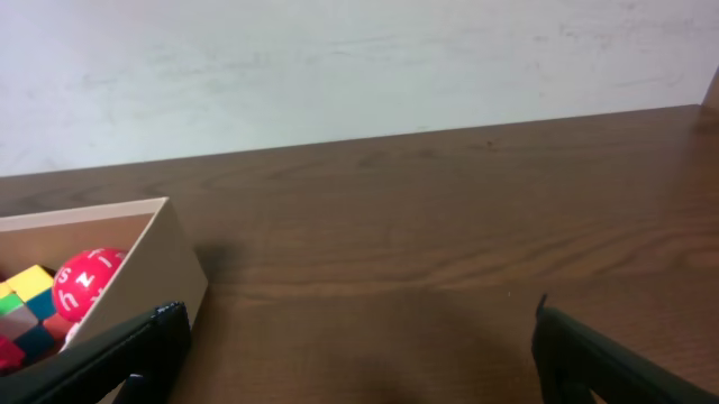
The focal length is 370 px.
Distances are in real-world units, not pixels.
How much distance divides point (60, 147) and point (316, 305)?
586mm

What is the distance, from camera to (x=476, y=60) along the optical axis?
545 mm

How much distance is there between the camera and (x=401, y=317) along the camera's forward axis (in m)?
0.301

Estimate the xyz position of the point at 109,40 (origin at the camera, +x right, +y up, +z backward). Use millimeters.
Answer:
(-360, 233, -526)

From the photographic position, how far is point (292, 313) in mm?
318

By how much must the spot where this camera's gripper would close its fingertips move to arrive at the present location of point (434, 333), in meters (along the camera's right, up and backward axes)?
(0.061, -0.069, -0.189)

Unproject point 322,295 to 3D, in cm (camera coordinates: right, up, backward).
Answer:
(-3.0, -8.6, -33.0)

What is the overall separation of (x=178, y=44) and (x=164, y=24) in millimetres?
30

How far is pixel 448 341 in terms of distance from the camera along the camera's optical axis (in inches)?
10.89

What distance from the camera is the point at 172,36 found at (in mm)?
524

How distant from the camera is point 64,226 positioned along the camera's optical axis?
0.307 metres

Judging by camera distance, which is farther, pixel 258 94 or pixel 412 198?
pixel 258 94

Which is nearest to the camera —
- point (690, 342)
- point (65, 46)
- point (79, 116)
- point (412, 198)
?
point (690, 342)

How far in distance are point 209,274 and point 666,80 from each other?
713 mm

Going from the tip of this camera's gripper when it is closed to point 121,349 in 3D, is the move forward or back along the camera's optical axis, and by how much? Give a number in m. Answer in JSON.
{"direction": "back", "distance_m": 0.023}

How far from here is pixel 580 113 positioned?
59.1 cm

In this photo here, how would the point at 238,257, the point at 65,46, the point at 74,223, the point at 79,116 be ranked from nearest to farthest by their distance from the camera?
the point at 74,223 → the point at 238,257 → the point at 65,46 → the point at 79,116

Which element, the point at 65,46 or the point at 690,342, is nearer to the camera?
the point at 690,342

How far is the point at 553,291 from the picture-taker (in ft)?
0.995

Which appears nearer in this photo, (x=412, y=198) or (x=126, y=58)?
(x=412, y=198)

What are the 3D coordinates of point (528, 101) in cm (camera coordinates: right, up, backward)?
(27.6, 15.8, -58.0)

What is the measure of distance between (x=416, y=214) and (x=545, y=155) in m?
0.220

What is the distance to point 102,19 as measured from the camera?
511mm

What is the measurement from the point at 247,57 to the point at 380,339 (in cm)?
44.9

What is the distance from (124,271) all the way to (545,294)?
317 mm

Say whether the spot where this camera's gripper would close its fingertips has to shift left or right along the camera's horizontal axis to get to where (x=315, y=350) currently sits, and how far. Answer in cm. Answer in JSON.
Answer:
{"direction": "left", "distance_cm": 3.2}

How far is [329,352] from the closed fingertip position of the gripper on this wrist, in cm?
20.4
